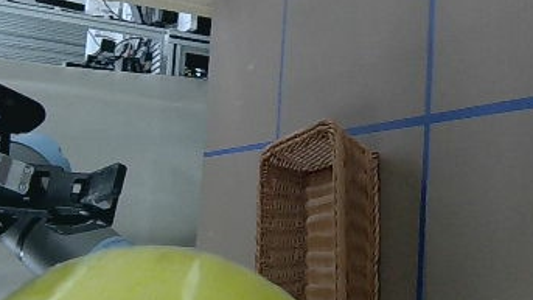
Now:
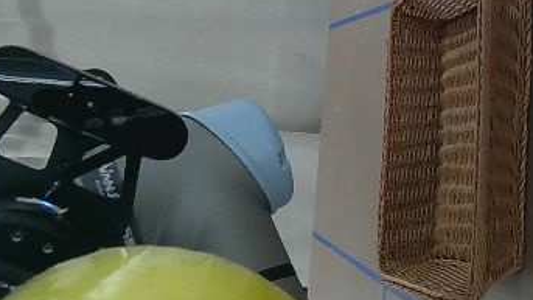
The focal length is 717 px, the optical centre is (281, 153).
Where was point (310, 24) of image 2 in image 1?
[183, 141]
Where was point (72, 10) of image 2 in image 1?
out of view
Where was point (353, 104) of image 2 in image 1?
[226, 232]
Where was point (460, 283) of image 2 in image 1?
out of view
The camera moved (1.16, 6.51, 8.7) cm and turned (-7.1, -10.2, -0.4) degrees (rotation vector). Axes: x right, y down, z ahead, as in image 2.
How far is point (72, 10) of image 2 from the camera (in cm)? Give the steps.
Match in image 1: out of view, so can't triangulate
Depth by eye ≈ 186.0 cm
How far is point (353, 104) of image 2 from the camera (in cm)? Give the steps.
Match in image 1: (226, 232)
Lens distortion: small
Corrected for the turn = (226, 232) rotated by (7.1, 10.2, 0.4) degrees = (354, 143)
Disparity in y = 143 - 104 = 39 px
Pixels from centre = 143 - 153 = -10 px
Depth = (focal length · move down - pixels from centre · move ahead) / disparity = (717 · 6.51 - (-10) · 8.7) / 39 = (4667.67 - (-87)) / 39 = 4754.67 / 39 = 121.9 cm
